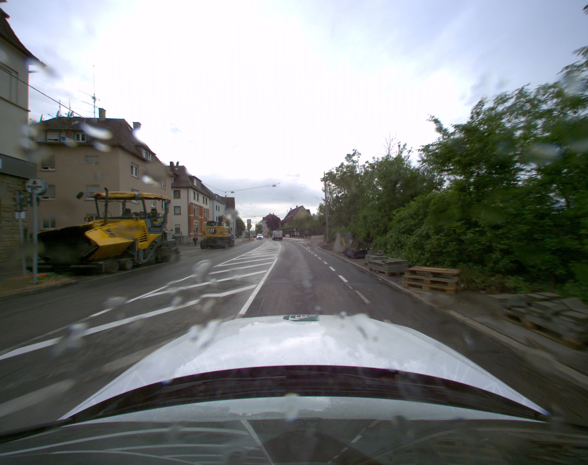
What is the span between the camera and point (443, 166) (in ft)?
22.1

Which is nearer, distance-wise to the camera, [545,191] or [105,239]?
[545,191]

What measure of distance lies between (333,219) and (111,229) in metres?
25.0

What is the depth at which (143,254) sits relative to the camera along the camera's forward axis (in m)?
11.1

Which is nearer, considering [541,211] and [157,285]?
[541,211]

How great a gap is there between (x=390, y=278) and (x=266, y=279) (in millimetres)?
3985

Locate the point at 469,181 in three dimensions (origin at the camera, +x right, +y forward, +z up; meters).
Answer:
(4.93, 6.33, 1.42)

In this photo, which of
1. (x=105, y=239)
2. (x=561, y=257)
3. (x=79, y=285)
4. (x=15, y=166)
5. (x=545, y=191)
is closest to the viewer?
(x=561, y=257)

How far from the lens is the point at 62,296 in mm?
5669

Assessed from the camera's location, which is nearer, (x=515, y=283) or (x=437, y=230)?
(x=515, y=283)

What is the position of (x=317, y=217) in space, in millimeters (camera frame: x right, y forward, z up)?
(4088, 45174, 2846)

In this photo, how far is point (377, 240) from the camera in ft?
41.5

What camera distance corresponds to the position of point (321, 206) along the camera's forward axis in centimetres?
4518

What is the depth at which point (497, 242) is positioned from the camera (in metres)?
4.91

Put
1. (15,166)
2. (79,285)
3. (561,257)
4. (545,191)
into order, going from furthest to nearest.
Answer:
(15,166), (79,285), (545,191), (561,257)

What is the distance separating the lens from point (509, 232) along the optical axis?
4705 mm

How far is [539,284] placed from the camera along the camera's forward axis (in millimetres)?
4413

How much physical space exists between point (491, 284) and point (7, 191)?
73.9ft

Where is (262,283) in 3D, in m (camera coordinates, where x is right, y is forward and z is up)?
(-1.09, 6.78, -1.60)

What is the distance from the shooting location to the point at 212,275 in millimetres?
8278

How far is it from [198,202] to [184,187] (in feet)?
15.0

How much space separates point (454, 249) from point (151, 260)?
44.3 feet

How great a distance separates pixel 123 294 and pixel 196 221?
38.3 meters
